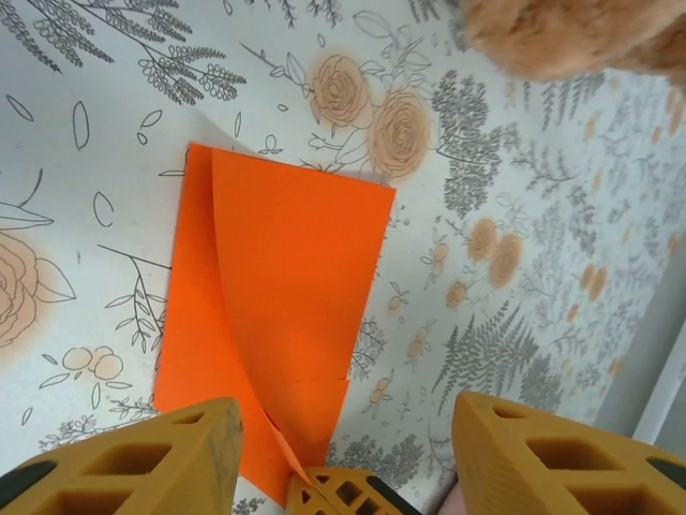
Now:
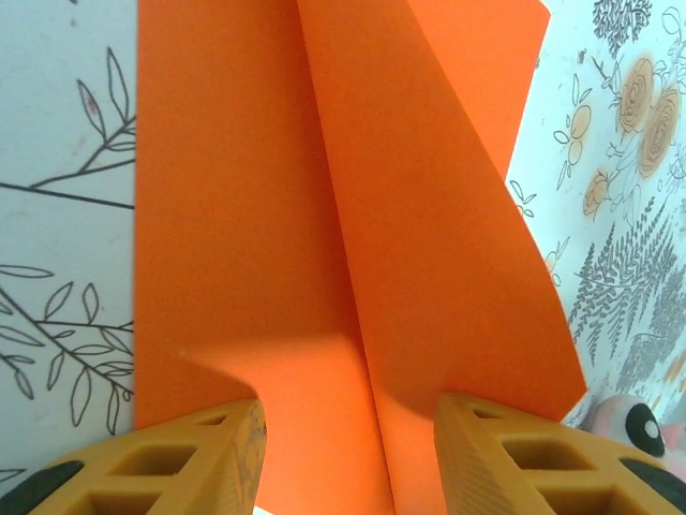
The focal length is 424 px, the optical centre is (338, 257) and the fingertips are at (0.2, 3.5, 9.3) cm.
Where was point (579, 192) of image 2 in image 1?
[442, 292]
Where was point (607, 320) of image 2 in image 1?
[475, 383]
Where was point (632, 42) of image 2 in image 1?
[475, 211]
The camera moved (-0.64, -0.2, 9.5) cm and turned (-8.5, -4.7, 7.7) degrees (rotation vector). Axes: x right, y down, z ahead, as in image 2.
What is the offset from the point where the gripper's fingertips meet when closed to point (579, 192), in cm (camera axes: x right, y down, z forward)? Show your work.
Match in image 1: (442, 292)
Lens distortion: small
Without the rotation = (442, 292) rotated by (8.5, 4.7, -7.7) degrees = (479, 212)
Parallax in x = 479 − 579 = -100 px
Pixels from centre = 479 − 338 = 141 px
Depth = (focal length × move right − pixels from centre × move ahead) ÷ parallax = (424 × (-0.64) − 141 × 9.5) ÷ (-100) = (-271.36 − 1339.5) ÷ (-100) = -1610.86 ÷ (-100) = 16.1 cm
Right of the camera ≈ 9.3 cm
Down from the camera ≈ -2.5 cm
From the fingertips = (right, down, depth) − fingertips = (9.3, -2.5, 16.1) − (0.2, 3.5, 9.3) = (9.1, -6.0, 6.8) cm
Between the fingers? no
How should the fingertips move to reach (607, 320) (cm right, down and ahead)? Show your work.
Match in image 1: (475, 383)
Lens distortion: small
Without the rotation = (475, 383) rotated by (8.5, 4.7, -7.7) degrees = (521, 298)
Parallax in x = 521 − 607 = -86 px
Pixels from centre = 521 − 338 = 183 px
Depth = (focal length × move right − pixels from centre × move ahead) ÷ parallax = (424 × (-0.64) − 183 × 9.5) ÷ (-86) = (-271.36 − 1738.5) ÷ (-86) = -2009.86 ÷ (-86) = 23.4 cm
Right of the camera ≈ 15.0 cm
Down from the camera ≈ 3.5 cm
From the fingertips = (right, down, depth) − fingertips = (15.0, 3.5, 23.4) − (0.2, 3.5, 9.3) = (14.8, 0.0, 14.1) cm
Between the fingers? no
